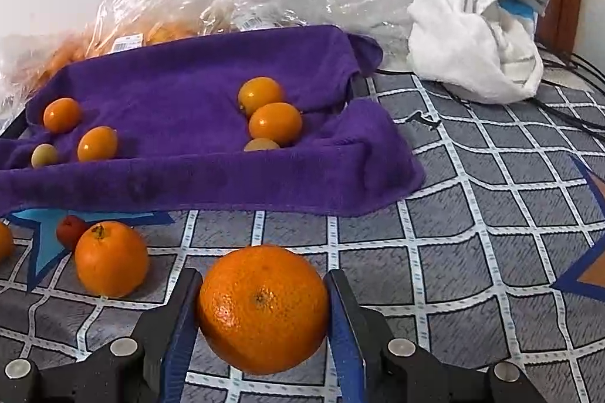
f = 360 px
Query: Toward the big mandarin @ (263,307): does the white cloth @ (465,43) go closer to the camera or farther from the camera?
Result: closer
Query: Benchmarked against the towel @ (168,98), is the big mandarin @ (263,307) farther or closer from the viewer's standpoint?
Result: closer
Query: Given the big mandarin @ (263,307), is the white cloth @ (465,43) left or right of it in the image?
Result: right
